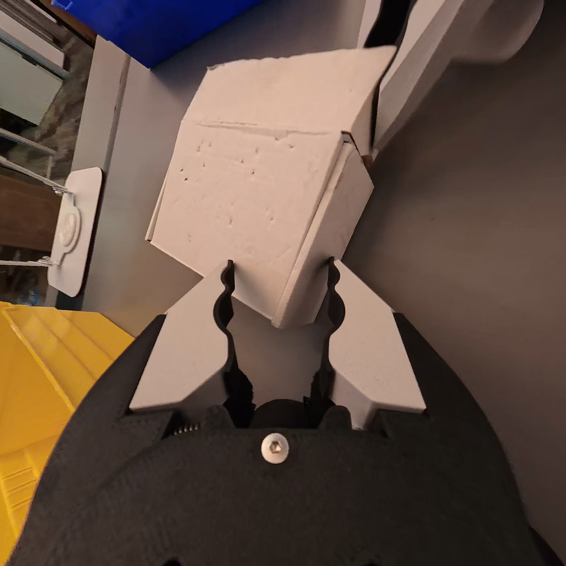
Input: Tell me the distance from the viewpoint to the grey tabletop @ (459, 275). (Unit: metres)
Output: It's roughly 0.135 m from the lens.
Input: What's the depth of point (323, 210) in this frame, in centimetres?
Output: About 12.5 cm from the camera.
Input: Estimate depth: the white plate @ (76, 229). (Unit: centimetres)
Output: Somewhere near 41.6 cm.
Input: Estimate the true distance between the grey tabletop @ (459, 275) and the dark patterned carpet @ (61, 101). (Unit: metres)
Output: 4.591 m
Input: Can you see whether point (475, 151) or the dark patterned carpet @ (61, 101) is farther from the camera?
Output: The dark patterned carpet @ (61, 101), I'd say.
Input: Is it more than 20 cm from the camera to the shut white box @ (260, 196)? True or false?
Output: False
